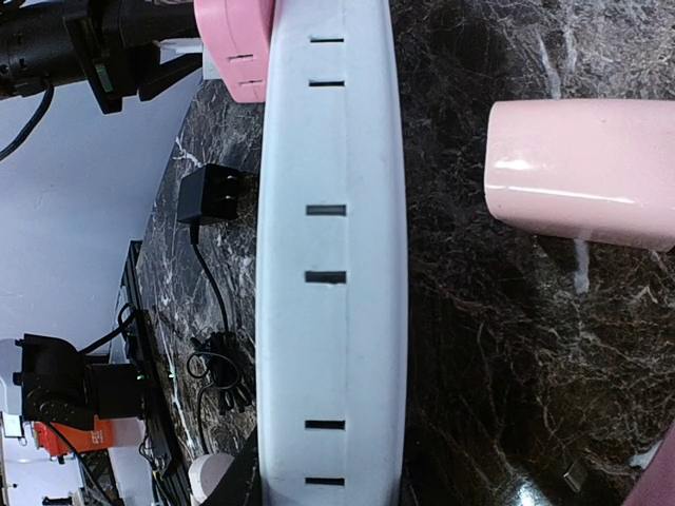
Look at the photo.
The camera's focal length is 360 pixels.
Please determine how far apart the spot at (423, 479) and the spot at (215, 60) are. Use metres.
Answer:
0.122 meters
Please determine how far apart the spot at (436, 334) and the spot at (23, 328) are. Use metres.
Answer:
0.672 meters
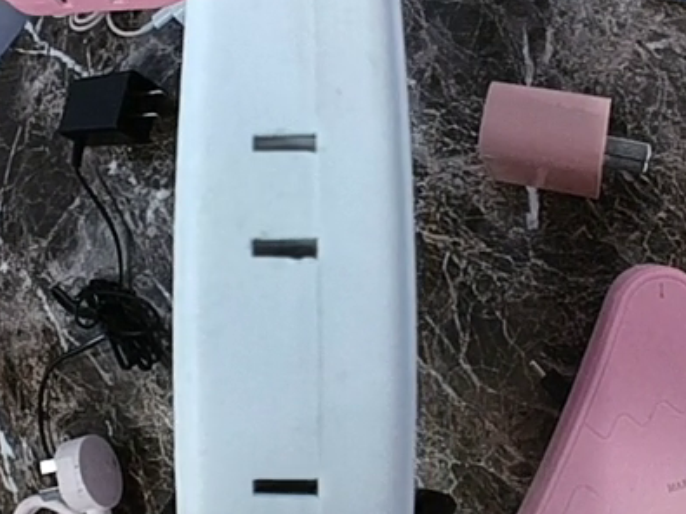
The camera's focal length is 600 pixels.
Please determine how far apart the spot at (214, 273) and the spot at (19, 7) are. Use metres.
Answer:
0.095 meters
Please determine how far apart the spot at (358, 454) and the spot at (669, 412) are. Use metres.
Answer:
0.124 meters
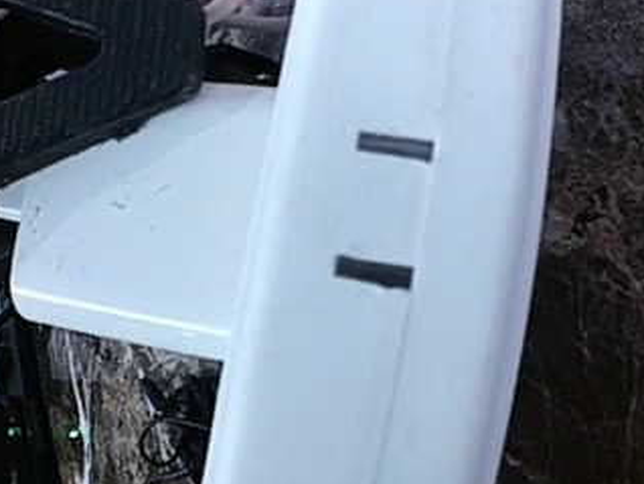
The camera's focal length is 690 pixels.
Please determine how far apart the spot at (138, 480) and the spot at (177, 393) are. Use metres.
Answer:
0.057 meters
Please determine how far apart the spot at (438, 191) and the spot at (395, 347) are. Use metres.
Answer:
0.017 meters
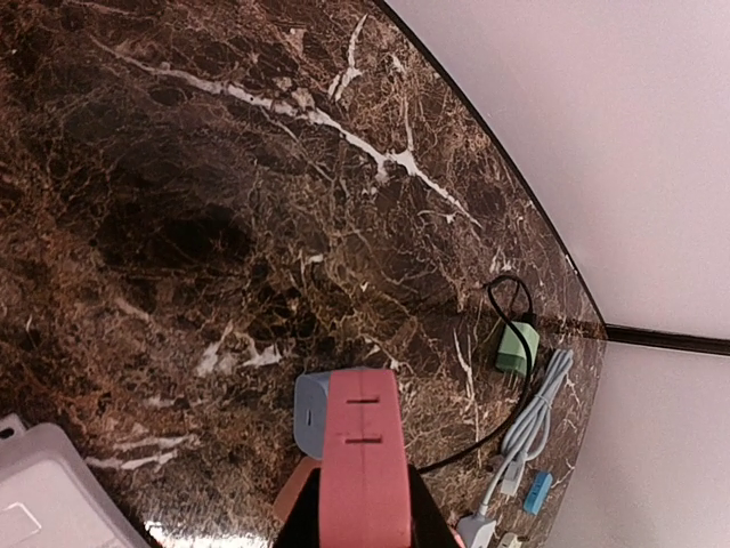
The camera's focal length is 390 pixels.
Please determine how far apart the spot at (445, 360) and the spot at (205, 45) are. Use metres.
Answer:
0.257 meters
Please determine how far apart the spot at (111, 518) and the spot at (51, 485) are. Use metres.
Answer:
0.028 meters
